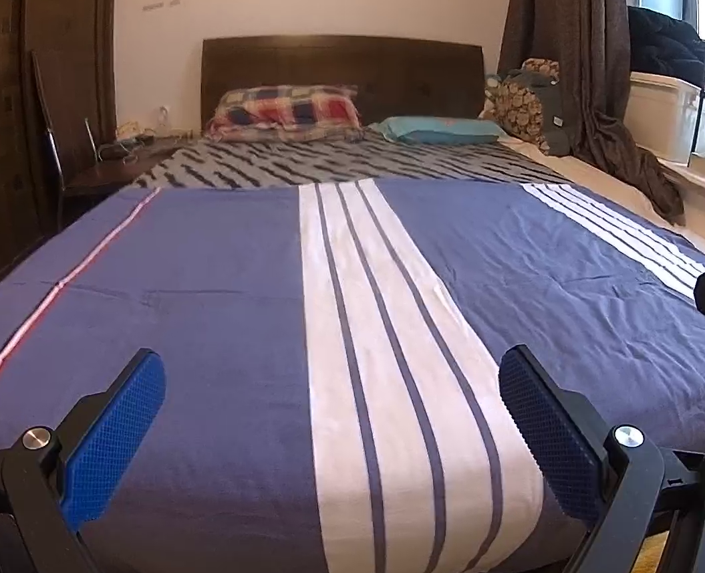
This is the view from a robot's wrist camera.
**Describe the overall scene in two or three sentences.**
A bedroom is seen from the foot of a bed, with a two-fingered gripper in the foreground. A blue cover with white stripes is spread over the lower part of the bed, and pillows lie near a dark headboard. A chair stands on the left, and a dark curtain hangs on the right.

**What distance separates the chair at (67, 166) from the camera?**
about 135.4 cm

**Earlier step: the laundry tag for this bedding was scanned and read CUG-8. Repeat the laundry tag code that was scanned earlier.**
CUG-8

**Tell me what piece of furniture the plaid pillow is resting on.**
The bed

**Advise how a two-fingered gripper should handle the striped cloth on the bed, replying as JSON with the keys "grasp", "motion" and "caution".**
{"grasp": "pinch a fold or edge of the cloth between the fingers", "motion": "lift slightly, then pull slowly and smoothly", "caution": "avoid snagging the fabric or gripping the bedding beneath it"}

